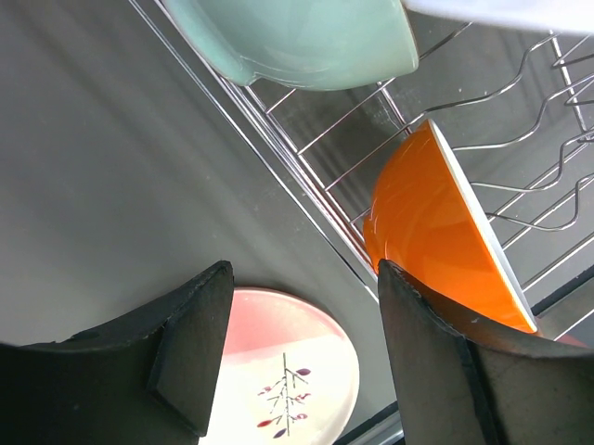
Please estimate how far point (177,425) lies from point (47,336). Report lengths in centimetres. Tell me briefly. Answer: Point (177,425) and point (47,336) are 21 centimetres apart.
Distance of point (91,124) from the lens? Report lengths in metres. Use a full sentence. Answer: Relative to the camera, point (91,124) sits at a depth of 0.20 metres.
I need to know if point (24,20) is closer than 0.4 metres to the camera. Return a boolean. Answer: True
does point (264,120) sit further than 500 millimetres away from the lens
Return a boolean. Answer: False
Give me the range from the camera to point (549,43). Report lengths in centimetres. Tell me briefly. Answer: Along the camera's viewing axis, point (549,43) is 25 centimetres out.
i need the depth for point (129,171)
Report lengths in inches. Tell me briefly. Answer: Point (129,171) lies at roughly 8 inches from the camera.
